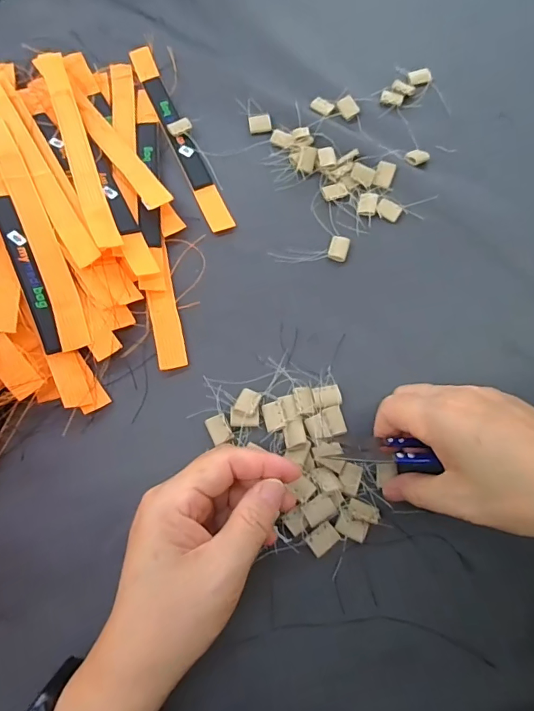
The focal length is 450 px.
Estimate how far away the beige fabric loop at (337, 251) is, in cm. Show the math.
Edge pixels: (342, 236), (335, 262)
True span ≈ 2.1 cm
Span in pixels = √((342 − 335)² + (262 − 236)²) = 27 px
Distance from the camera = focal length × true span / span in pixels = 450 × 2.1 / 27 = 35.0 cm
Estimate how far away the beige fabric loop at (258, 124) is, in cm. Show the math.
Edge pixels: (248, 124), (271, 124)
True span ≈ 2.1 cm
Span in pixels = 271 − 248 = 23 px
Distance from the camera = focal length × true span / span in pixels = 450 × 2.1 / 23 = 41.1 cm
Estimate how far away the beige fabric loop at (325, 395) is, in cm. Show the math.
Edge pixels: (313, 399), (341, 393)
True span ≈ 2.0 cm
Span in pixels = √((341 − 313)² + (399 − 393)²) = 29 px
Distance from the camera = focal length × true span / span in pixels = 450 × 2.0 / 29 = 31.0 cm
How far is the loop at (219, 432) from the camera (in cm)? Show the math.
Edge pixels: (213, 415), (225, 443)
True span ≈ 2.1 cm
Span in pixels = √((225 − 213)² + (443 − 415)²) = 30 px
Distance from the camera = focal length × true span / span in pixels = 450 × 2.1 / 30 = 31.5 cm
